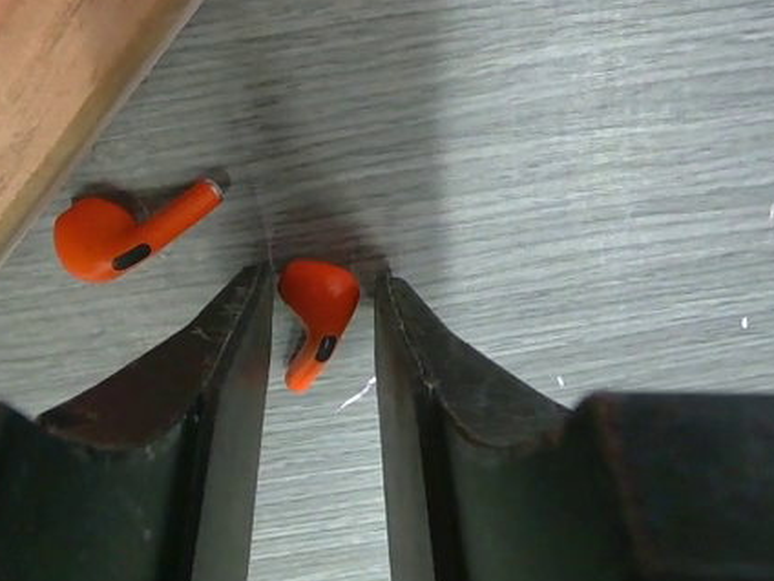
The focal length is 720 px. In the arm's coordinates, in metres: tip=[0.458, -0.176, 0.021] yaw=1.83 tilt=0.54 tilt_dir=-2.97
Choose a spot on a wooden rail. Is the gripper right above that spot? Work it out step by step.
Wooden rail: at (95, 35)
Going straight down, the gripper lands at: (320, 283)
Offset right in the picture ≈ -0.027 m
Offset up in the picture ≈ 0.057 m
Picture right, in the arm's axes = (cos(yaw), sin(yaw)) = (cos(1.83), sin(1.83)) = (-0.256, 0.967)
Picture up, in the arm's axes = (-sin(yaw), cos(yaw)) = (-0.967, -0.256)
Move = offset right × picture right + offset up × picture up = -0.027 × (-0.256, 0.967) + 0.057 × (-0.967, -0.256) = (-0.048, -0.041) m
Target = tip + move = (0.458, -0.176) + (-0.048, -0.041) = (0.410, -0.217) m
Length of the move = √((-0.048)² + (-0.041)²) = 0.063 m
Lined up (within 0.02 m)? 0.063 ≥ 0.02, so no
